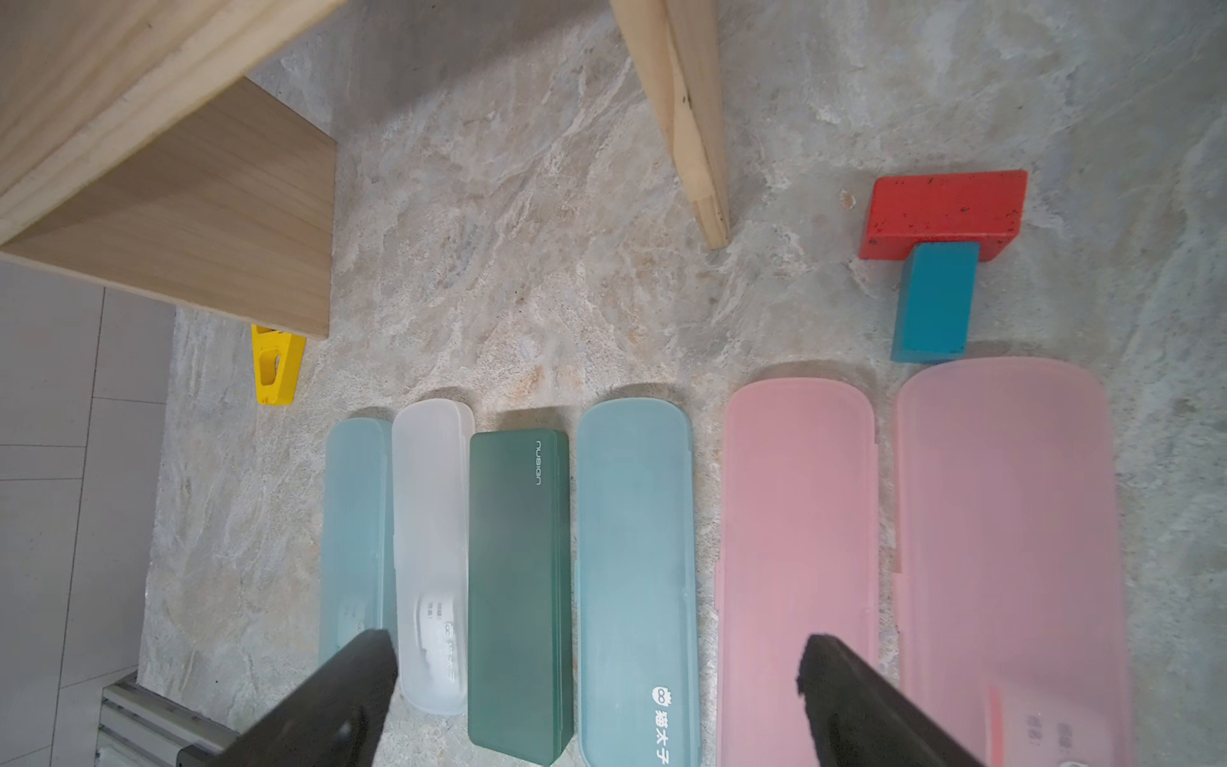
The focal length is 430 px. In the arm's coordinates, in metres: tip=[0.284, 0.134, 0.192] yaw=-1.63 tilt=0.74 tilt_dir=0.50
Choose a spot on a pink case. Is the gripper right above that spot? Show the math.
Pink case: pixel (799, 541)
Going straight down, the gripper lands at: (729, 537)
Offset right in the image ≈ 0.038 m
Offset up in the image ≈ 0.000 m
Image right, in the arm's axes = (cos(yaw), sin(yaw)) = (cos(-1.63), sin(-1.63)) = (-0.059, -0.998)
Image up, in the arm's axes = (-sin(yaw), cos(yaw)) = (0.998, -0.059)
Move = offset right × image right + offset up × image up = 0.038 × (-0.059, -0.998) + 0.000 × (0.998, -0.059) = (-0.002, -0.038) m
New position = tip + move = (0.284, 0.134) + (-0.002, -0.038) = (0.282, 0.096) m
Distance to move = √((-0.002)² + (-0.038)²) = 0.038 m
Lined up (within 0.02 m)? 0.038 ≥ 0.02, so no
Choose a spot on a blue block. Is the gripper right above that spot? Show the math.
Blue block: pixel (939, 267)
Going straight down, the gripper lands at: (729, 537)
Offset right in the image ≈ 0.105 m
Offset up in the image ≈ 0.126 m
Image right, in the arm's axes = (cos(yaw), sin(yaw)) = (cos(-1.63), sin(-1.63)) = (-0.059, -0.998)
Image up, in the arm's axes = (-sin(yaw), cos(yaw)) = (0.998, -0.059)
Move = offset right × image right + offset up × image up = 0.105 × (-0.059, -0.998) + 0.126 × (0.998, -0.059) = (0.120, -0.112) m
New position = tip + move = (0.284, 0.134) + (0.120, -0.112) = (0.404, 0.022) m
Distance to move = √(0.120² + (-0.112)²) = 0.164 m
Lined up (within 0.02 m)? 0.164 ≥ 0.02, so no
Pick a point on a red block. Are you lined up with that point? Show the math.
Red block: pixel (956, 206)
Going straight down, the gripper lands at: (729, 537)
Offset right in the image ≈ 0.112 m
Offset up in the image ≈ 0.151 m
Image right, in the arm's axes = (cos(yaw), sin(yaw)) = (cos(-1.63), sin(-1.63)) = (-0.059, -0.998)
Image up, in the arm's axes = (-sin(yaw), cos(yaw)) = (0.998, -0.059)
Move = offset right × image right + offset up × image up = 0.112 × (-0.059, -0.998) + 0.151 × (0.998, -0.059) = (0.144, -0.121) m
New position = tip + move = (0.284, 0.134) + (0.144, -0.121) = (0.428, 0.013) m
Distance to move = √(0.144² + (-0.121)²) = 0.188 m
Lined up (within 0.02 m)? 0.188 ≥ 0.02, so no
